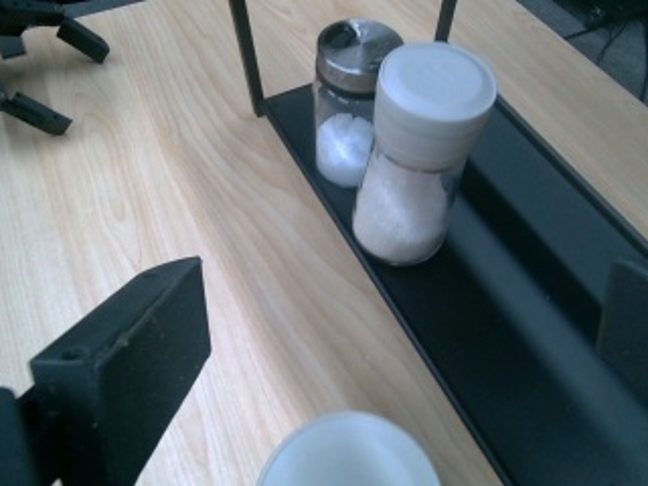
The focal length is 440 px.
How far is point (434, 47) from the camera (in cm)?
22.8
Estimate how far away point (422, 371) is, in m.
0.30
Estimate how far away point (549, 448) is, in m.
0.27
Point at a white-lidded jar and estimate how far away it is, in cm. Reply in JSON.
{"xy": [436, 92], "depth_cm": 21.0}
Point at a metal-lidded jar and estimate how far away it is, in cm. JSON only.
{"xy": [359, 41], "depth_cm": 27.8}
